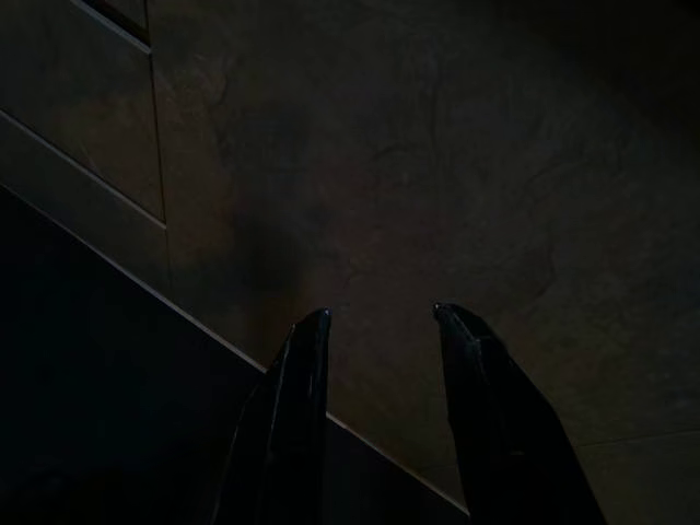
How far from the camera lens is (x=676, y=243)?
0.643ft

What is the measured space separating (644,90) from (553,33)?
4.1cm

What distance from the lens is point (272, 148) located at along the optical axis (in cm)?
28.0

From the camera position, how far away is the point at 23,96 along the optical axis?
37.5 cm

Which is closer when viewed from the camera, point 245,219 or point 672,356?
point 672,356

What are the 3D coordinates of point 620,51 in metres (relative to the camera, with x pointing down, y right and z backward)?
(-0.077, 0.101, -0.166)

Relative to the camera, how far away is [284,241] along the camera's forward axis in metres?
0.319

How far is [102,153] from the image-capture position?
0.367 m

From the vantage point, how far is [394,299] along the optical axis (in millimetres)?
299

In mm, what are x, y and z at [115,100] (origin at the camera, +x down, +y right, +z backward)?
(-116, -173, -326)

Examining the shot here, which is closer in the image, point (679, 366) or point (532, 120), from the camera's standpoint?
point (532, 120)

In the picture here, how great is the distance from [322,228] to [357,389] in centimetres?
16.0

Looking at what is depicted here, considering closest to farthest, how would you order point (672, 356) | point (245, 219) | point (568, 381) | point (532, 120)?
1. point (532, 120)
2. point (672, 356)
3. point (568, 381)
4. point (245, 219)

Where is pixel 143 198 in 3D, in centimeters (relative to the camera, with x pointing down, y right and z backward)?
(-4.9, -17.4, -37.4)

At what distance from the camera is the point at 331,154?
261mm

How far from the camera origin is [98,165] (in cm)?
37.7

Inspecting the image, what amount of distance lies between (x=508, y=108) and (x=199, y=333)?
1.198 feet

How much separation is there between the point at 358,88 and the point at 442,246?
0.326ft

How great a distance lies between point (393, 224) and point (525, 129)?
3.67 inches

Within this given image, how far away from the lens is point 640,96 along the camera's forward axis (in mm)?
171

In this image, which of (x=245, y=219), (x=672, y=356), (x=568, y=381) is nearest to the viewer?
(x=672, y=356)

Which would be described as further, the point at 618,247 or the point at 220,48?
the point at 220,48

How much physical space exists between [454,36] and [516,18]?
0.089 ft
